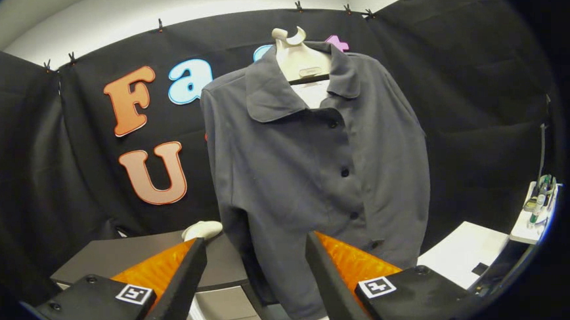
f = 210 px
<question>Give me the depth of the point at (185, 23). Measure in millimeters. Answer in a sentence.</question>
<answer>The camera sees the point at (185, 23) at a depth of 801 mm.</answer>
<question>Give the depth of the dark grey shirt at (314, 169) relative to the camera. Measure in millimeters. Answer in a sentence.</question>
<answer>The dark grey shirt at (314, 169) lies at roughly 346 mm from the camera.</answer>
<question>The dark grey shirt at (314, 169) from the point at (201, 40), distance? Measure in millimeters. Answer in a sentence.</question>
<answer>The direct distance between the dark grey shirt at (314, 169) and the point at (201, 40) works out to 977 mm.</answer>
